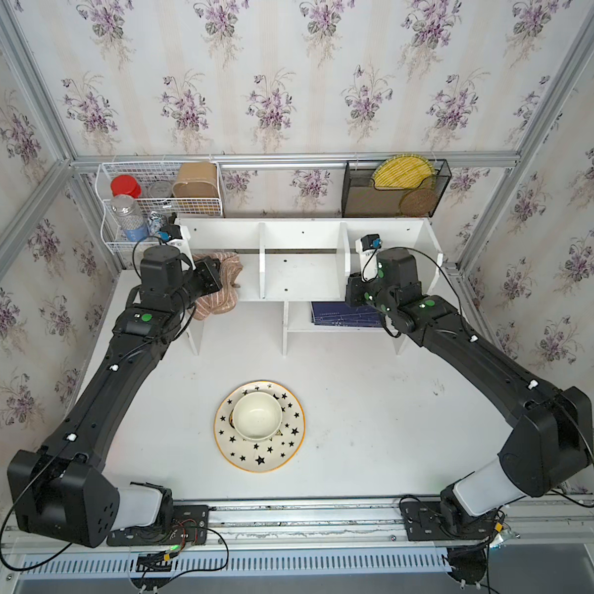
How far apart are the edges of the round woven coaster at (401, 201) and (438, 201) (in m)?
0.10
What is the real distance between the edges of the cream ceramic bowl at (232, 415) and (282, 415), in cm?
11.9
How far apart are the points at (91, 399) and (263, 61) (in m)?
0.79
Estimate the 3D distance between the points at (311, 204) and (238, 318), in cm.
41.1
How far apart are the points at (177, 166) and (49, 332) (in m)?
0.53
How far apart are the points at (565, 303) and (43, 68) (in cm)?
133.6
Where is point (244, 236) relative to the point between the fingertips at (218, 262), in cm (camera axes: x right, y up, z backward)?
4.7, 7.2, -9.6
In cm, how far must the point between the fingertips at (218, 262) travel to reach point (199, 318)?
12.9
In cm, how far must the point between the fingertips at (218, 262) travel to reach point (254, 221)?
13.4
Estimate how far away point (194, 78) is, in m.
0.84
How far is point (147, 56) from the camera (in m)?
0.81
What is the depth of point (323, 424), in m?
0.89
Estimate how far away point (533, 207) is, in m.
0.97
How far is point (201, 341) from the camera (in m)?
1.03
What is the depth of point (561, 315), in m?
0.89
